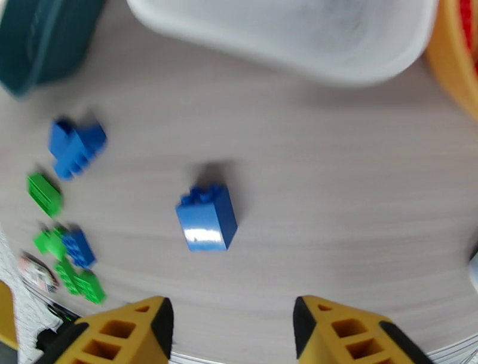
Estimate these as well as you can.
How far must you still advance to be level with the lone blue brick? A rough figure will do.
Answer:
around 0.08 m
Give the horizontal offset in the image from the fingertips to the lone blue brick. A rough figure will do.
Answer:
left: 0.02 m
